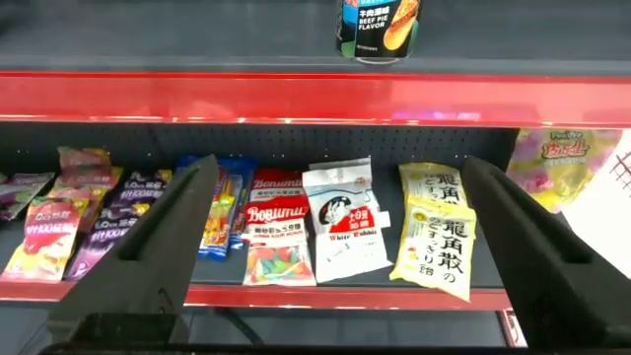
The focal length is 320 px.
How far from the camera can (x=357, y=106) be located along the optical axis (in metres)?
0.256

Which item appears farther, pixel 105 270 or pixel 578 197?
pixel 578 197

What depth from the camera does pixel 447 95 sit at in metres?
0.253

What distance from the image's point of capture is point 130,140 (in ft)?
2.367

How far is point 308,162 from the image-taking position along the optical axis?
751mm

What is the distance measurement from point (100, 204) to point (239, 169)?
11.57 inches

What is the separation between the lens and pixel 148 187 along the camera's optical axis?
0.705 metres

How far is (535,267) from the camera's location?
8.2cm

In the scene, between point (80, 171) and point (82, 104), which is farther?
point (80, 171)

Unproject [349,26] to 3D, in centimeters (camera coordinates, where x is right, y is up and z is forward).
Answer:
(2.7, 11.6, 24.5)

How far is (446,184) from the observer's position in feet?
2.277

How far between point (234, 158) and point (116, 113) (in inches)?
18.30

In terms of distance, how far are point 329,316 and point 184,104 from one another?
80.4 centimetres

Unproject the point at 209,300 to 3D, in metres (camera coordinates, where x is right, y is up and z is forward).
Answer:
(-0.189, -0.217, 0.590)

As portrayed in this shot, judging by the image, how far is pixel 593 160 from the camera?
0.612 metres

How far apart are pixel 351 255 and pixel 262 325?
454 millimetres

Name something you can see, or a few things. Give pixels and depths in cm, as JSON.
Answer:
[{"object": "white packet", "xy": [345, 222], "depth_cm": 61.2}, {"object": "dark can", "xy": [381, 28], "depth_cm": 23.6}]

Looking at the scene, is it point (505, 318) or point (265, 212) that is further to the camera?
point (505, 318)
